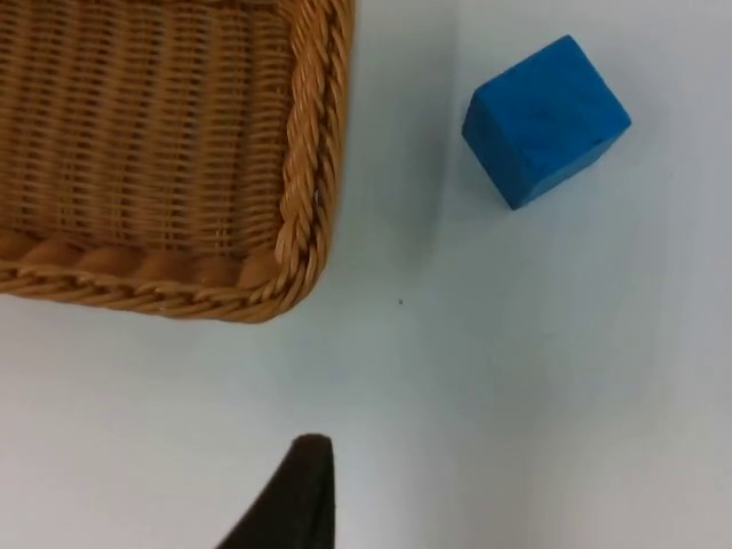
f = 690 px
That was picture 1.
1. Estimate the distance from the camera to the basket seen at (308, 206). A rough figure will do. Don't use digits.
twenty-eight centimetres
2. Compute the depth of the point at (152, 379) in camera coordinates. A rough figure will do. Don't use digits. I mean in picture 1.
thirty-four centimetres
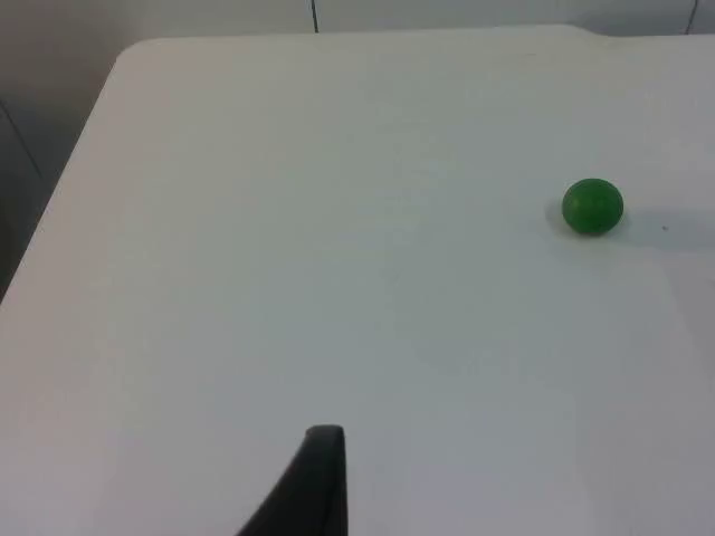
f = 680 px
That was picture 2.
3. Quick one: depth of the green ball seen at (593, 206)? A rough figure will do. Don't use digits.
fifty centimetres
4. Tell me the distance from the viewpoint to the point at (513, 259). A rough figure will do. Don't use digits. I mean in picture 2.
fifty-one centimetres
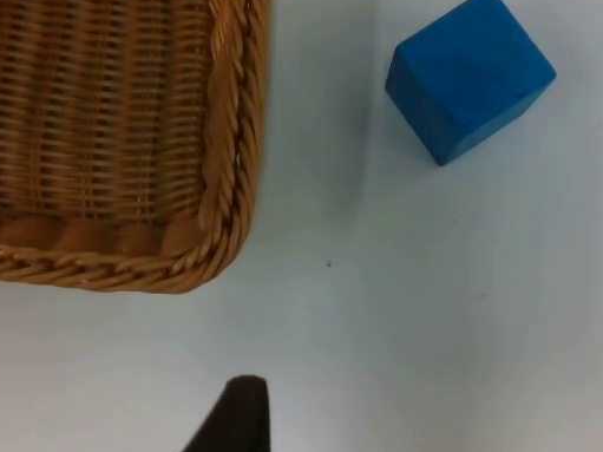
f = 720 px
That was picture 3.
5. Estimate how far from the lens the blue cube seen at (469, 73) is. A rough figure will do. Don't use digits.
thirty-one centimetres
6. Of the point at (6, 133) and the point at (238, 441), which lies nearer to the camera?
the point at (238, 441)
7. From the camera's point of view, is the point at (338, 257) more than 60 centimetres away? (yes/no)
no
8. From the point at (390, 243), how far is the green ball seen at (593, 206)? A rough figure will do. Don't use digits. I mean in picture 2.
fifteen centimetres
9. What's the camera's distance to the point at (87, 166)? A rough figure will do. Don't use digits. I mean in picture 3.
thirty-four centimetres
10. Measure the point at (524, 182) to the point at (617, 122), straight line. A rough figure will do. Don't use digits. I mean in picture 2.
twelve centimetres
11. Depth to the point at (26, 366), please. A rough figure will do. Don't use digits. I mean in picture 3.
thirty-four centimetres
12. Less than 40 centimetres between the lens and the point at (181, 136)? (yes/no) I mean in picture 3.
yes
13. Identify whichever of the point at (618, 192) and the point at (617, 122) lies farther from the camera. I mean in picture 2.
the point at (617, 122)
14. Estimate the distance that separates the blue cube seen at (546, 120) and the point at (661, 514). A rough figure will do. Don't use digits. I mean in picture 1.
nineteen centimetres
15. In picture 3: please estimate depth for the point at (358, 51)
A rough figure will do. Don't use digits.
thirty-six centimetres
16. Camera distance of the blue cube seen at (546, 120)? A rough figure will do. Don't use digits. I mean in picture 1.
thirty centimetres
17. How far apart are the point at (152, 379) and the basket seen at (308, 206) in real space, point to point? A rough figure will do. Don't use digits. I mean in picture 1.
twelve centimetres
